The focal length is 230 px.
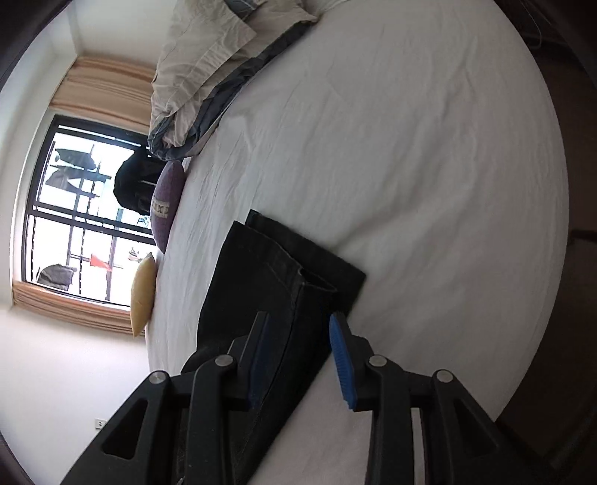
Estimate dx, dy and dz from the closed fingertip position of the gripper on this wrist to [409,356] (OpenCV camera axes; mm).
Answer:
(62, 19, -19)

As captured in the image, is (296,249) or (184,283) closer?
(296,249)

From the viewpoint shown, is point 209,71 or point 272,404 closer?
point 272,404

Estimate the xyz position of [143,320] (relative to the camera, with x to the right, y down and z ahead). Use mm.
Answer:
(-782, 313, 937)

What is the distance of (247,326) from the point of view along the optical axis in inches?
8.34

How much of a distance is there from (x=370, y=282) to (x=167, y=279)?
2.467 feet

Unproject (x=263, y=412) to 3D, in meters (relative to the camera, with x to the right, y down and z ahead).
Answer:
(-0.030, 0.133, 0.164)

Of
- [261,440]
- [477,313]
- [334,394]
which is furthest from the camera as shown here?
[261,440]

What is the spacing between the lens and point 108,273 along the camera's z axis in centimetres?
283.4

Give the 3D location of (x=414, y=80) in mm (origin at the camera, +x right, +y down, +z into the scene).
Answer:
(99, -151, 131)

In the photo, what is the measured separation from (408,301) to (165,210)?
3.204 feet

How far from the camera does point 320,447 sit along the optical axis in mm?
136

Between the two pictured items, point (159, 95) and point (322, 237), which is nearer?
point (322, 237)

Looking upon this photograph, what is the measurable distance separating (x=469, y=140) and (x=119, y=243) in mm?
4130

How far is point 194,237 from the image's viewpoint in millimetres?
499

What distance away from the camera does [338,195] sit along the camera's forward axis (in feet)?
0.585

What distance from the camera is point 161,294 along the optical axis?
76.7 centimetres

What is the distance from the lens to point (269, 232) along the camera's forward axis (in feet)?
0.749

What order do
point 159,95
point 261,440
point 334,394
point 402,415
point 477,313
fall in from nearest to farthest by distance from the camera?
1. point 402,415
2. point 477,313
3. point 334,394
4. point 261,440
5. point 159,95

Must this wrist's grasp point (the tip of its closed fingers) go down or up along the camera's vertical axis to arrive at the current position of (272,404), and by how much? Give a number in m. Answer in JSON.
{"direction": "down", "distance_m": 0.085}

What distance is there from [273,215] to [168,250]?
2.390 ft

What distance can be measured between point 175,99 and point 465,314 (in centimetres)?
83.4

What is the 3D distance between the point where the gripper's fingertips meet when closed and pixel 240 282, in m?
0.120

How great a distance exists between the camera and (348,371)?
73 millimetres

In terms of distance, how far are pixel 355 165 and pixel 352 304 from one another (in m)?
0.109

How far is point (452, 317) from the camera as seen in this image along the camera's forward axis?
9.8cm

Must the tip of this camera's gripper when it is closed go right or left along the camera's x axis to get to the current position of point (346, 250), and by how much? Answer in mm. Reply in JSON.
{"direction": "right", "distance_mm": 33}
